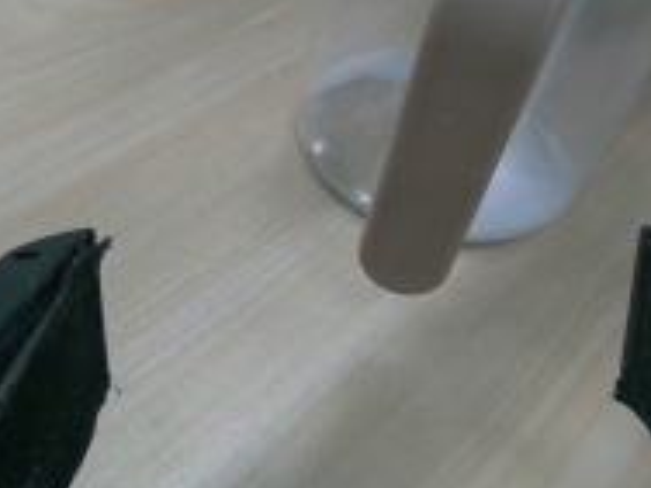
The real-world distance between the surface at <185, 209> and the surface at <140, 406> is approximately 52 millimetres.
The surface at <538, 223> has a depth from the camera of 188 millimetres.
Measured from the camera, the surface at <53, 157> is 185 millimetres away.
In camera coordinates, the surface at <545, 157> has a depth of 167 millimetres.
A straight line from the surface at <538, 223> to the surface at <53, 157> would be 122 millimetres long.
